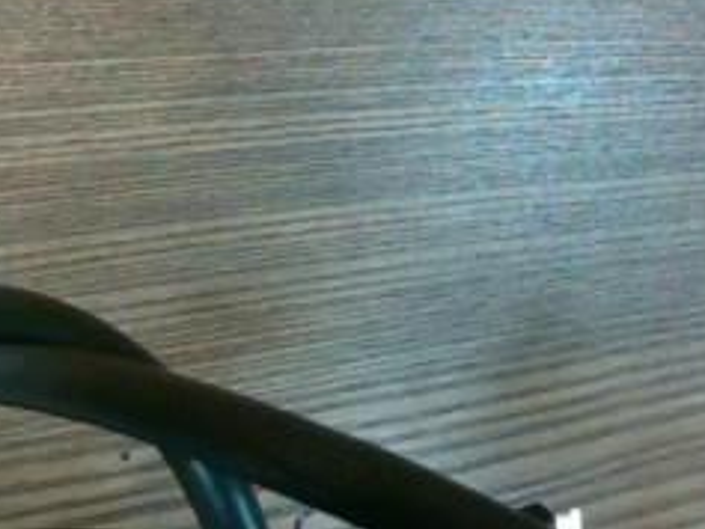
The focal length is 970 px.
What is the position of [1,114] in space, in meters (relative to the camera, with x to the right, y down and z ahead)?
(-0.065, -0.028, 0.173)

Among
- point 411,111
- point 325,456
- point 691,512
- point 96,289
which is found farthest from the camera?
point 691,512

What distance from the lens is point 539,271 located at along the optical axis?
240mm

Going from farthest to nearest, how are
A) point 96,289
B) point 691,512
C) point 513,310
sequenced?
point 691,512 > point 513,310 > point 96,289

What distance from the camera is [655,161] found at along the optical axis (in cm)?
25.1

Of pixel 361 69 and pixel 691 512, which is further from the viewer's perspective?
pixel 691 512

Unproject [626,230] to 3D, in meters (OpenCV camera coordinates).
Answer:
(0.068, -0.009, 0.251)

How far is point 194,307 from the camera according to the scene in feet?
0.650

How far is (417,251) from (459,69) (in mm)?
42

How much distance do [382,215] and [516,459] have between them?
7.6cm

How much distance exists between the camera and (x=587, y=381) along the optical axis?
0.834ft

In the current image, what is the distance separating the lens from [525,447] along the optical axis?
0.248 m

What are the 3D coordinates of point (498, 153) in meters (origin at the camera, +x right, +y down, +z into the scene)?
(0.033, -0.026, 0.227)

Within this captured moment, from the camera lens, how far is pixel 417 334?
0.742ft

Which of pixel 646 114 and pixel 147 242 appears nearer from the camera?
pixel 147 242

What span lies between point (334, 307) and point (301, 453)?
5.34 inches

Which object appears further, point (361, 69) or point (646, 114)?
point (646, 114)

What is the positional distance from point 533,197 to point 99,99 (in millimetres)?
107

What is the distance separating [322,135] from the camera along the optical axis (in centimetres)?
20.5

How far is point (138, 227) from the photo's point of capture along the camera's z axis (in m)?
0.189

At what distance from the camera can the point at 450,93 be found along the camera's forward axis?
0.218 m

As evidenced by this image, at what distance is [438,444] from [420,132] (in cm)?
7.5

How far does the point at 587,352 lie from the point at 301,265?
86mm
